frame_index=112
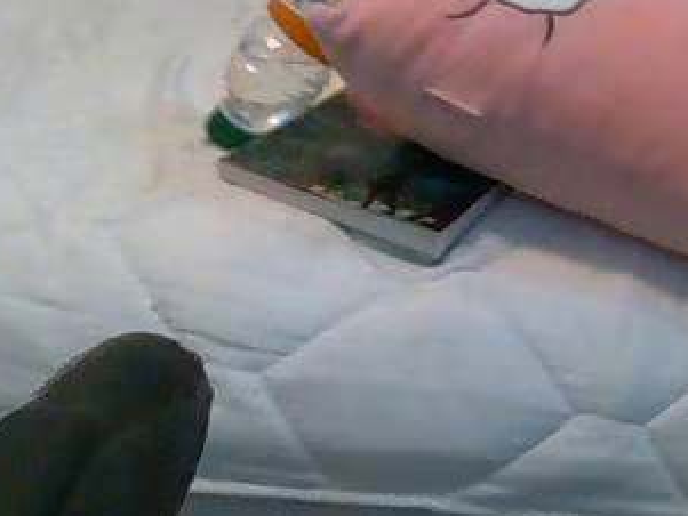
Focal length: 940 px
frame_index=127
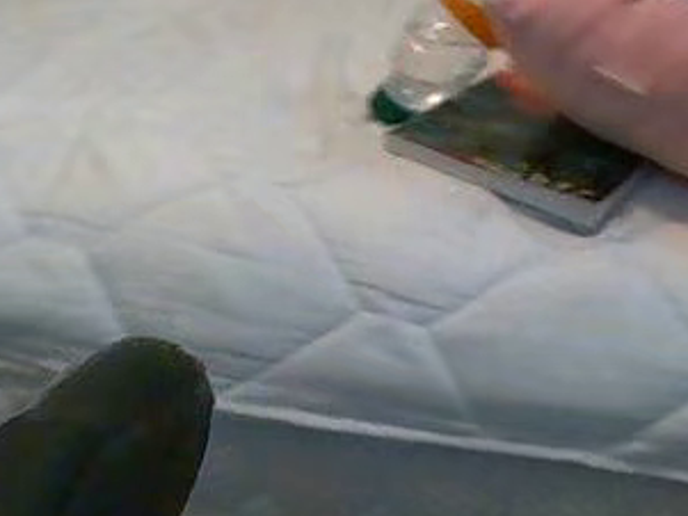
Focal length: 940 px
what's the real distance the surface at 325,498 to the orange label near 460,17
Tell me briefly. Best guess: 286 mm.
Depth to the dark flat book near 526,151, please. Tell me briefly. The camera is 547 mm from the dark flat book near 526,151.
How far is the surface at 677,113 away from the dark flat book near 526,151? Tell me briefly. The distance is about 98 mm.
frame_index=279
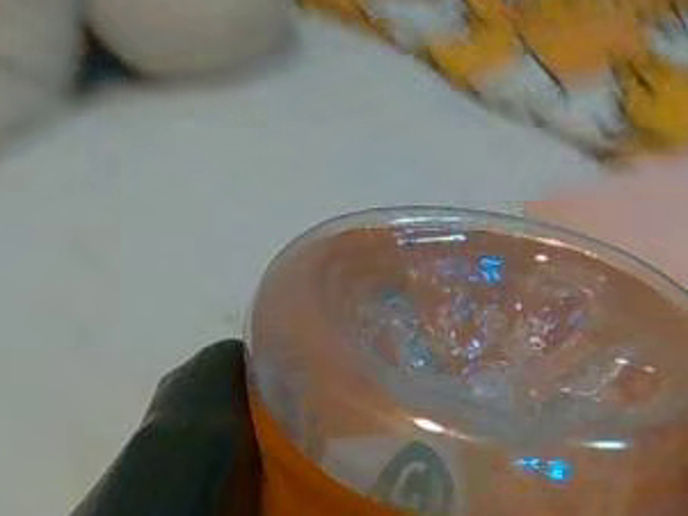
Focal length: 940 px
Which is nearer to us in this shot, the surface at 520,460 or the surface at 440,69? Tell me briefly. Going with the surface at 520,460.
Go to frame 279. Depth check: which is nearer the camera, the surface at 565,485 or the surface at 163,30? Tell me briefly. The surface at 565,485, by the look of it.
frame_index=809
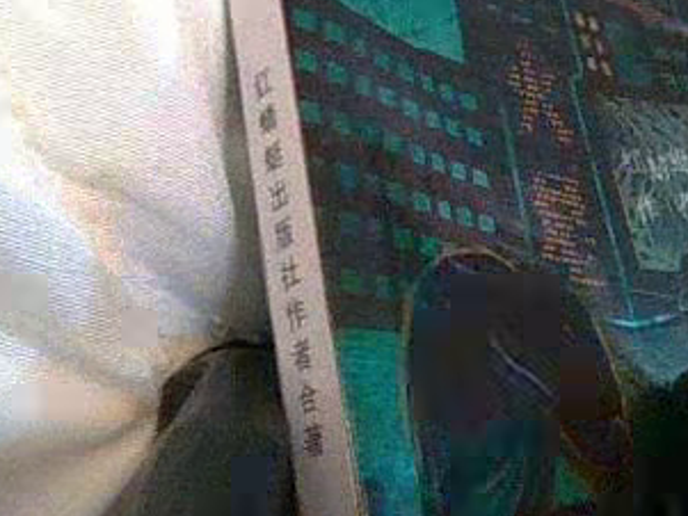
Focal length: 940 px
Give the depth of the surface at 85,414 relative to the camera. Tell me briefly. Looks like 86 mm.
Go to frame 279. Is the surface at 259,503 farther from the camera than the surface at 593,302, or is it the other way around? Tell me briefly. I think the surface at 593,302.
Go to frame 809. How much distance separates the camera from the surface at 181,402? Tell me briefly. 89 mm.
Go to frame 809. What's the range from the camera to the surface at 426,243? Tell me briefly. Close to 87 mm.
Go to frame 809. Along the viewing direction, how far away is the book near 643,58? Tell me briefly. About 118 mm.
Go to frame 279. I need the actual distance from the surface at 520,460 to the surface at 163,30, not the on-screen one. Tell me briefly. About 867 mm, straight-line.
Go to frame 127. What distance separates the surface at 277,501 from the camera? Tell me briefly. Around 508 mm.
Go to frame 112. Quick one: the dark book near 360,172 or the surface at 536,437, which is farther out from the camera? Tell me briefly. The dark book near 360,172 is further.
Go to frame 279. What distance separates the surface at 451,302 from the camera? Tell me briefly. 99 mm.
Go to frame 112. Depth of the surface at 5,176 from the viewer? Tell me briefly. The surface at 5,176 sits about 534 mm away.
